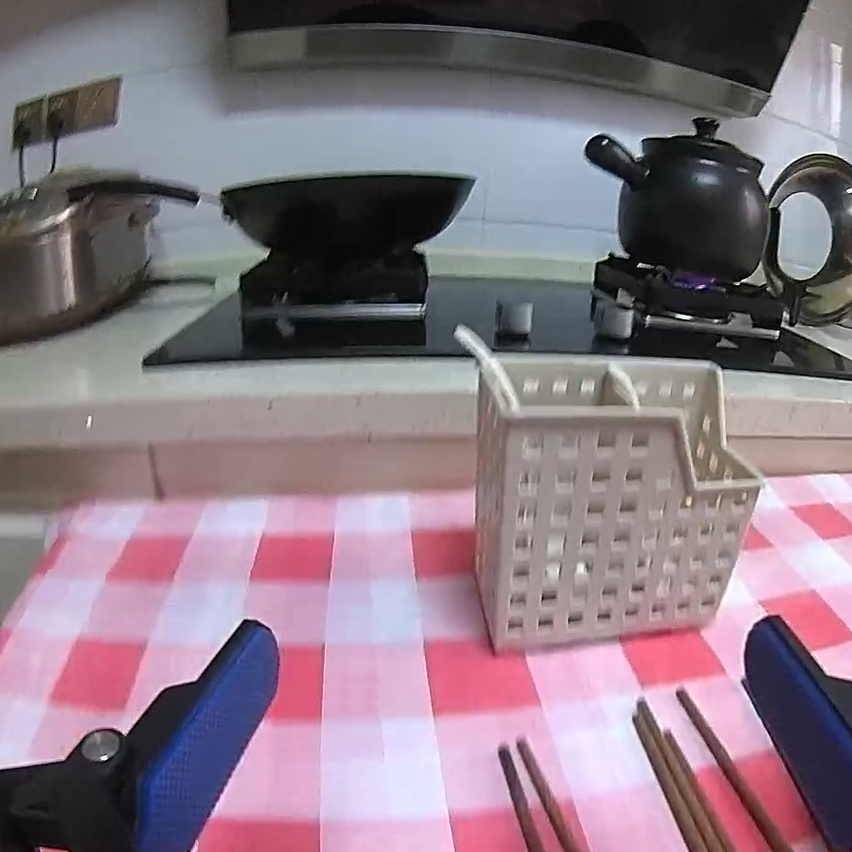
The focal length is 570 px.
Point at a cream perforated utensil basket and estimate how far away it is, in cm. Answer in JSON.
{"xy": [607, 524], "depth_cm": 27.6}
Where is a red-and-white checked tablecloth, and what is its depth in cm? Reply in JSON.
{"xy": [377, 598], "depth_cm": 34.3}
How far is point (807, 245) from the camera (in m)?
0.85
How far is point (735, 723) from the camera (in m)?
0.27
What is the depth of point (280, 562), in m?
0.36
